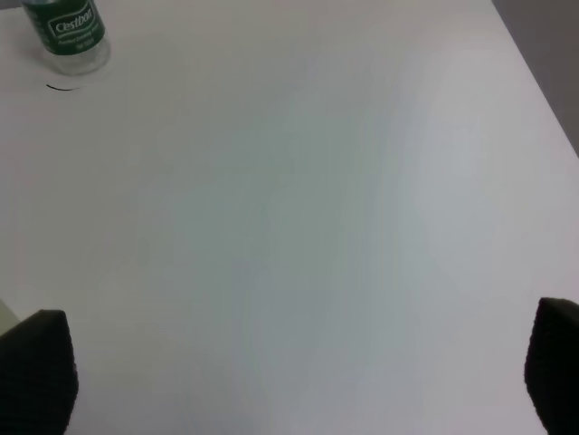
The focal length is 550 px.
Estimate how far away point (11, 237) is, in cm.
38.1
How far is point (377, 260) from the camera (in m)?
0.385
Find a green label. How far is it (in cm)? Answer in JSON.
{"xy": [69, 26], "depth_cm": 45.2}
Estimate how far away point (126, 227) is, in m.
0.390
